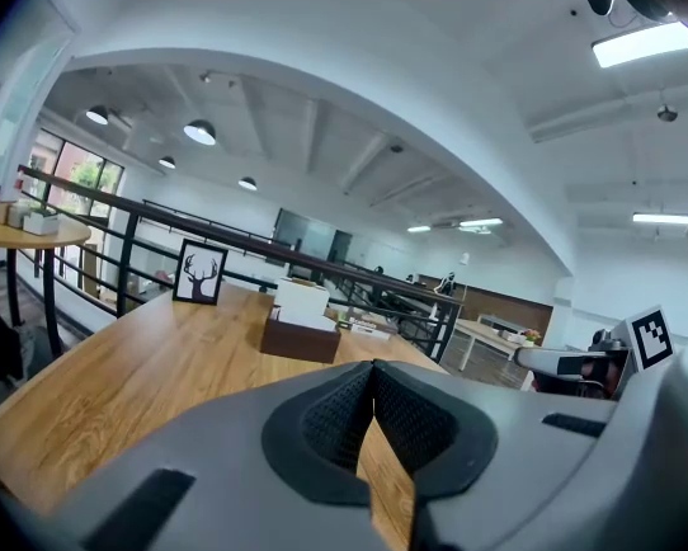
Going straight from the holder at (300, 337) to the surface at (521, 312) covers 5.36 m.
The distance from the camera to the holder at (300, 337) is 0.49 m.
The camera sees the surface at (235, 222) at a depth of 5.69 m.
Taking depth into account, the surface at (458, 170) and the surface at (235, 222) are 6.26 m apart.
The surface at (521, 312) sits 3.51 m from the camera.
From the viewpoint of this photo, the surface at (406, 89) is 1.10 m away.
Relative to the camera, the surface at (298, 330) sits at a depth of 0.49 m.
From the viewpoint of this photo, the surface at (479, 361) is 2.95 m away.
